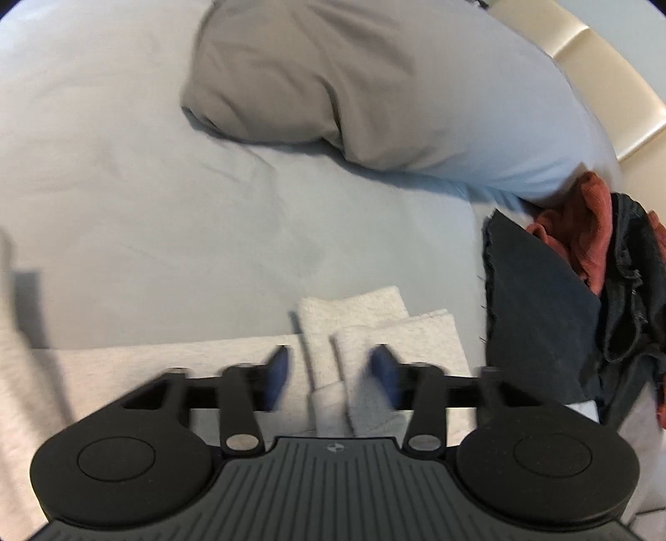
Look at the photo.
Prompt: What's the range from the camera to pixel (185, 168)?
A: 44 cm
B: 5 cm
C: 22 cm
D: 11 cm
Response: C: 22 cm

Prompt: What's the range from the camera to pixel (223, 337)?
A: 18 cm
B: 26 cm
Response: A: 18 cm

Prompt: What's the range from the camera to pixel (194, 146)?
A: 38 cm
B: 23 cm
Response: B: 23 cm

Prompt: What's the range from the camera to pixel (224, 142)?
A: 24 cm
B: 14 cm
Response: A: 24 cm

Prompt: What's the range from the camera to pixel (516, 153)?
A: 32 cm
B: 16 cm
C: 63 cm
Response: A: 32 cm

